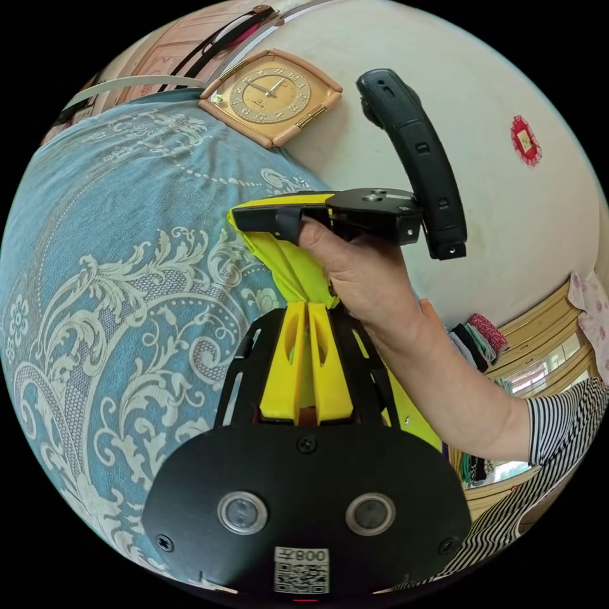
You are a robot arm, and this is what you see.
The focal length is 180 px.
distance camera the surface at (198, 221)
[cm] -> About 23.8cm from the camera.
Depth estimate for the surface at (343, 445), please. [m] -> Approximately 0.047m.
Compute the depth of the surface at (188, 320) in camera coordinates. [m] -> The surface at (188, 320) sits about 0.180m away.
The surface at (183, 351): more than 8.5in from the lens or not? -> no
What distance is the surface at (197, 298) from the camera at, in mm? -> 198mm from the camera.
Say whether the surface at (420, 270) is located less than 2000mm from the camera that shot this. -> yes
